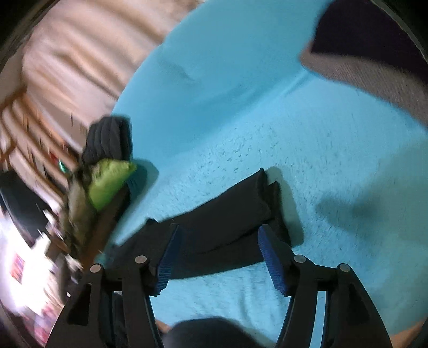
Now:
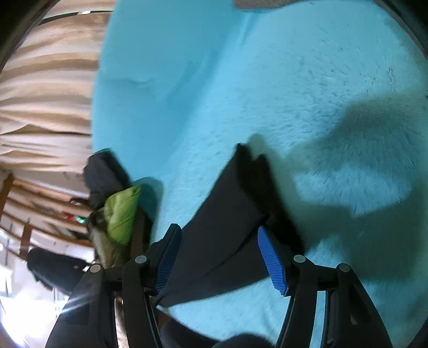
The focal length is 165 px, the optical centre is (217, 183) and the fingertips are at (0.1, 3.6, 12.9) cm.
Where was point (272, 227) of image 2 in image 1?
[274, 228]
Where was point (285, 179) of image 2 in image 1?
[289, 202]
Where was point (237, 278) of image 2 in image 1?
[225, 263]
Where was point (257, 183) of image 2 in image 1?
[268, 198]
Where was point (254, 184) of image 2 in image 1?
[266, 198]
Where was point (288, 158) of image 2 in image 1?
[296, 190]
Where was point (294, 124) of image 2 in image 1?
[307, 171]
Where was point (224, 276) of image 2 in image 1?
[213, 259]
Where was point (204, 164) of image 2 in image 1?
[217, 173]
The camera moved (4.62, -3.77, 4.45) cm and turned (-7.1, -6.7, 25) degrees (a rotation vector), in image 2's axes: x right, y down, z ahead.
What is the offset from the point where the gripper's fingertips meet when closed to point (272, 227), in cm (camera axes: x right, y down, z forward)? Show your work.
In image 1: (274, 228)
Lens distortion: small
With the camera's turn undone = (274, 228) rotated by (7.1, 6.7, -25) degrees = (305, 176)
Parallax in y = 176 − 227 = -51 px
Pixels from centre = 176 − 183 = -7 px
Depth = (focal length × move down − pixels from centre × move ahead) / parallax = (165 × (-3.77) − (-7) × 4.45) / (-51) = (-622.05 − (-31.15)) / (-51) = -590.9 / (-51) = 11.6 cm
Right of the camera ≈ 4.1 cm
Down from the camera ≈ 3.2 cm
From the fingertips = (right, down, depth) − fingertips = (4.1, 3.2, 11.6) − (0.1, 3.6, 12.9) = (4.0, -0.4, -1.3) cm
Between the fingers? maybe
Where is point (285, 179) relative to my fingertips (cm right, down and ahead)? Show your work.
In image 1: (289, 202)
Lens distortion: small
With the camera's turn undone = (289, 202) rotated by (7.1, 6.7, -25) degrees = (310, 144)
Parallax in y = 144 − 179 = -35 px
Pixels from centre = 144 − 183 = -39 px
Depth = (focal length × move down − pixels from centre × move ahead) / parallax = (165 × (-3.77) − (-39) × 4.45) / (-35) = (-622.05 − (-173.55)) / (-35) = -448.5 / (-35) = 12.8 cm
Right of the camera ≈ 5.6 cm
Down from the camera ≈ -0.3 cm
From the fingertips = (right, down, depth) − fingertips = (5.6, -0.3, 12.8) − (0.1, 3.6, 12.9) = (5.5, -3.9, -0.1) cm
Between the fingers? no
